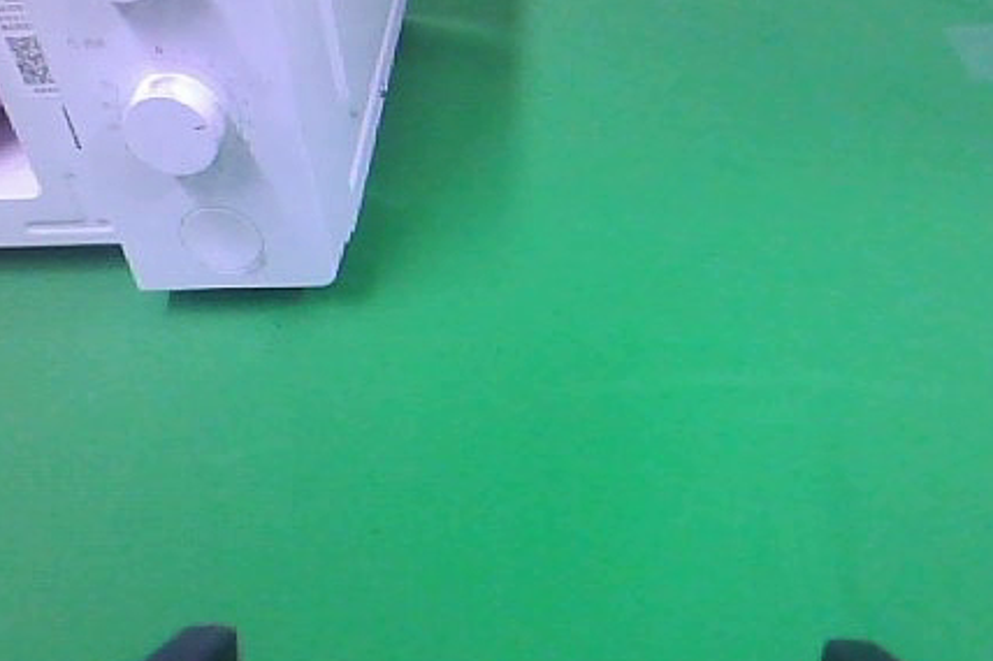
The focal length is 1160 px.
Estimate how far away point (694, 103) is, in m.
0.647
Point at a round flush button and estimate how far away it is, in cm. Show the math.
Pixel: (226, 244)
Opposite edges: (184, 241), (263, 241)
Span in pixels = 263 - 184 = 79 px
True span: about 3.4 cm
Distance = focal length * true span / span in pixels = 1160 * 3.4 / 79 = 49.9 cm
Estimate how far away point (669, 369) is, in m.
0.507
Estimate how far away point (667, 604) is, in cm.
42.5
